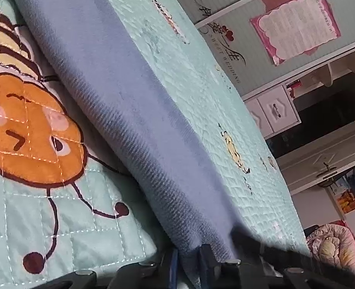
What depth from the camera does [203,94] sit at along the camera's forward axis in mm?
519

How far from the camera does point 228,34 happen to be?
2070mm

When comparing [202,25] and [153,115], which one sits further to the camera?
[202,25]

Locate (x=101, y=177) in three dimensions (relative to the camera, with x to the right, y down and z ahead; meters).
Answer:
(-0.037, 0.015, 0.137)

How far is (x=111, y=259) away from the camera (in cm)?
11.2

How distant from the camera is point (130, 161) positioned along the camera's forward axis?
0.493ft

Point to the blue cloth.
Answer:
(127,89)

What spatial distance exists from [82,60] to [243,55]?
214.8 cm

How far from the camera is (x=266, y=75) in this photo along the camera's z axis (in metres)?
2.192

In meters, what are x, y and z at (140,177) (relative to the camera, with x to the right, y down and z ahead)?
(-0.019, 0.017, 0.148)

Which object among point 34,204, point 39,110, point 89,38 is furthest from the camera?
point 89,38

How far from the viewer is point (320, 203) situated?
265.2cm

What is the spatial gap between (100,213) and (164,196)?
0.038 metres

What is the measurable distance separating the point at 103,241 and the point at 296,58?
2.337 m

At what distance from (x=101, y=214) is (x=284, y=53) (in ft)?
7.499

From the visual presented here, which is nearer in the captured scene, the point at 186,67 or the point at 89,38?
the point at 89,38

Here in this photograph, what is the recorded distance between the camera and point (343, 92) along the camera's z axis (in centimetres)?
368.2

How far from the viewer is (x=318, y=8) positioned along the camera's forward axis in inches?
74.00
